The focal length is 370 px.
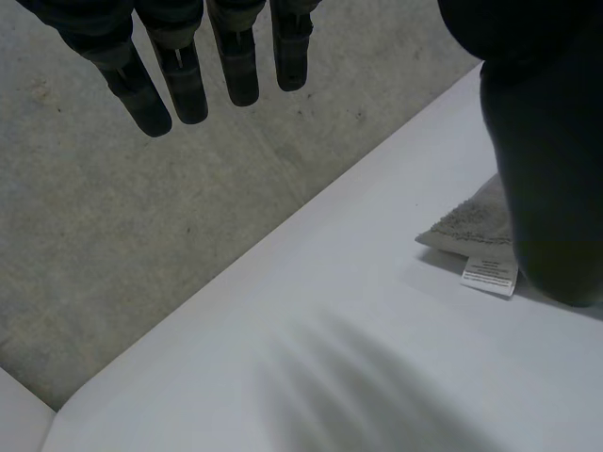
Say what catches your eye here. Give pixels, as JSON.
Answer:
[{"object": "small white label", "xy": [490, 275]}]

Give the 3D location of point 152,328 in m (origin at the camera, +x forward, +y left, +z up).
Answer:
(0.662, 0.270, -0.178)

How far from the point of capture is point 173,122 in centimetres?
63.9

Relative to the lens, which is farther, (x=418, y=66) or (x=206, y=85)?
(x=418, y=66)

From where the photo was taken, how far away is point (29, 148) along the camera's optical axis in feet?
1.859

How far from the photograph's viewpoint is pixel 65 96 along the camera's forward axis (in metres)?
0.577

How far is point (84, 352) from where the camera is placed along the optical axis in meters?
0.626

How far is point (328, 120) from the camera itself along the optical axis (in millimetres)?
748

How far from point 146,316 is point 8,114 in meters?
0.384

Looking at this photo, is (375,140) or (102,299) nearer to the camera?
(102,299)

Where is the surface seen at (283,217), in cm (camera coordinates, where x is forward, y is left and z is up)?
(73.2, 3.8, 2.4)

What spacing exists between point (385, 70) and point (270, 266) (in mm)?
511

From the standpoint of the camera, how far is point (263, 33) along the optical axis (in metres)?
0.681

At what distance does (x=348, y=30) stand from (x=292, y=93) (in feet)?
0.597

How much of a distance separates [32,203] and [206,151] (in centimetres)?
28.6

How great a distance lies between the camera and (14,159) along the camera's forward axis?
562 millimetres

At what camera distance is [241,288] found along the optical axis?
55.4 cm
